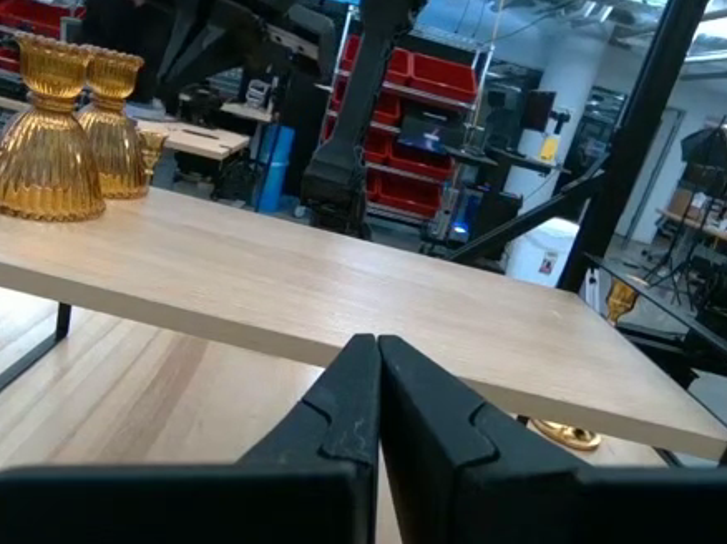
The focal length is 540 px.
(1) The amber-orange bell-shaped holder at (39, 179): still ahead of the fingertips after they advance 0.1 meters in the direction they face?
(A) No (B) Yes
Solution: B
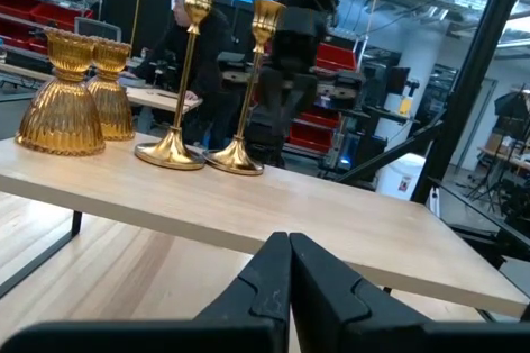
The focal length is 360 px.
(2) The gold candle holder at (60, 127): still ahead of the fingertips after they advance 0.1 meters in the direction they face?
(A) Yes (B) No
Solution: A
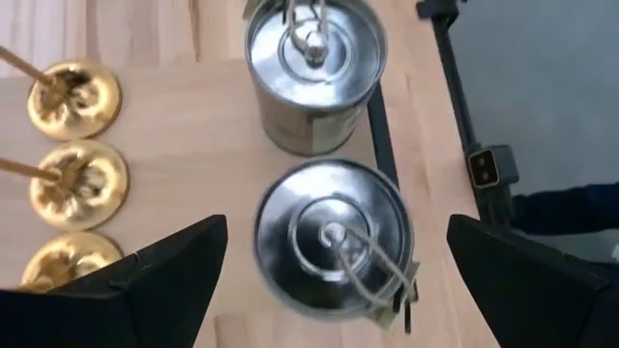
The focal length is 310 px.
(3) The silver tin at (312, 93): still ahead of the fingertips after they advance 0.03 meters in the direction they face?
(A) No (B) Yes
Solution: B
